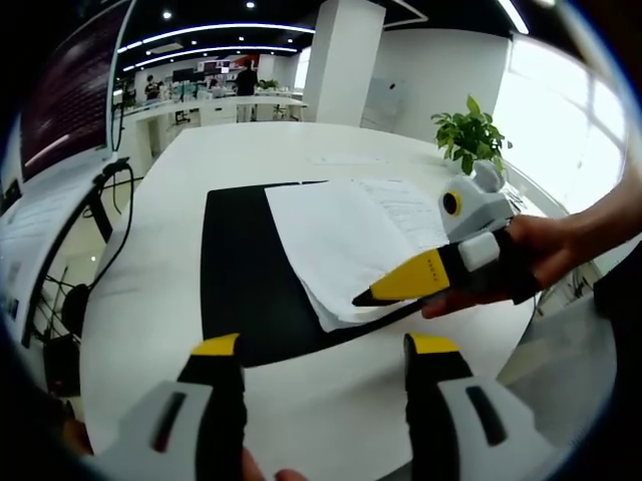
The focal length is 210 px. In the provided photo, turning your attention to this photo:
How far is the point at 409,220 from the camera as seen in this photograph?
36.5 cm

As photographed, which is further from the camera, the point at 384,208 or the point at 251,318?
the point at 384,208

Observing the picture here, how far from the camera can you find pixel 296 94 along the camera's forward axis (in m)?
4.46

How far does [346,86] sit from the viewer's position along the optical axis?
2338 mm

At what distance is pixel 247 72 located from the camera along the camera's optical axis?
3.06 metres

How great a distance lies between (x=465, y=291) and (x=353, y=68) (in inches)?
123.27

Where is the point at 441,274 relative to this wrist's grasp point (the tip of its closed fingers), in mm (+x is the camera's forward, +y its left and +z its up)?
(12, -78, 36)

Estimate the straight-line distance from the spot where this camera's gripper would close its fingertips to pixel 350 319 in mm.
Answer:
98

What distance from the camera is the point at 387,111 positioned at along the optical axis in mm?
2834

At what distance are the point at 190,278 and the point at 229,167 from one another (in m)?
0.33

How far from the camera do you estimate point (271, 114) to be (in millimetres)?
4249

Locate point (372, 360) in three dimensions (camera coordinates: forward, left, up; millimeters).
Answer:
(180, -48, -118)

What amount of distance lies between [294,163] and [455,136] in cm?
72.3

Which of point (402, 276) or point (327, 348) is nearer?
point (402, 276)

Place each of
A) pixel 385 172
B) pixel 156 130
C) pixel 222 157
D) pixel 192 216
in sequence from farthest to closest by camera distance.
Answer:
1. pixel 156 130
2. pixel 385 172
3. pixel 222 157
4. pixel 192 216

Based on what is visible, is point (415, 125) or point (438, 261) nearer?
point (438, 261)

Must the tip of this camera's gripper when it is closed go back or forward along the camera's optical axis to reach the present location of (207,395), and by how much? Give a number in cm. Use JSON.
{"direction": "back", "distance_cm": 6.3}

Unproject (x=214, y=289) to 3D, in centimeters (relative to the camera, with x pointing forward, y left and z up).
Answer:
(21.0, 12.2, -5.4)

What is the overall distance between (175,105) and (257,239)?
284.0cm

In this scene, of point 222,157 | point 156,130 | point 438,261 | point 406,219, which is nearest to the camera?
point 438,261

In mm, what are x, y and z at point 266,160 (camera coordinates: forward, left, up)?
(497, 145, 203)

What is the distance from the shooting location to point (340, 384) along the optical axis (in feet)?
0.52

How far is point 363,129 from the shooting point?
1.10 meters

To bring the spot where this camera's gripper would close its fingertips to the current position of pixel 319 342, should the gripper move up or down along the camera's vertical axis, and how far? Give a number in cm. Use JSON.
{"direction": "down", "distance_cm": 4.0}

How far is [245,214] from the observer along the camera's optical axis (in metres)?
0.32

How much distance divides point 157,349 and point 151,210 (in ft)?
0.87

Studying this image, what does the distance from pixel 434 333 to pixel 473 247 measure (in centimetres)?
13.5
